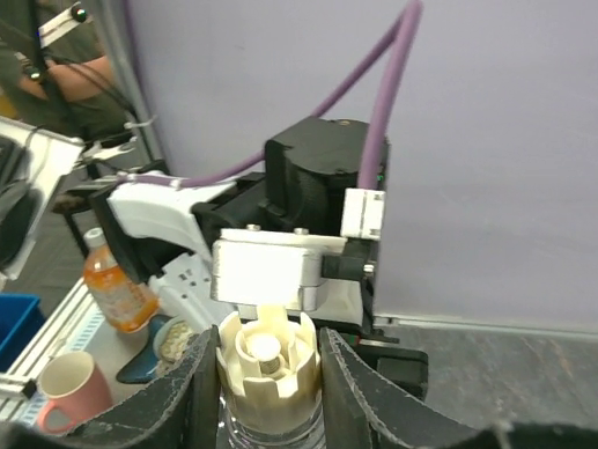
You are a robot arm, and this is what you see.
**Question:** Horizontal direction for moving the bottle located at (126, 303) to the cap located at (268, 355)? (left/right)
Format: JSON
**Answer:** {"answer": "right"}

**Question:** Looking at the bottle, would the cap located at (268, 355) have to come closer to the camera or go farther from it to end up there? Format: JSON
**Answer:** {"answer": "farther"}

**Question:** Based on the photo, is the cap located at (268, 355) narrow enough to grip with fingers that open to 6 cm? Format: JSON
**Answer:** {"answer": true}

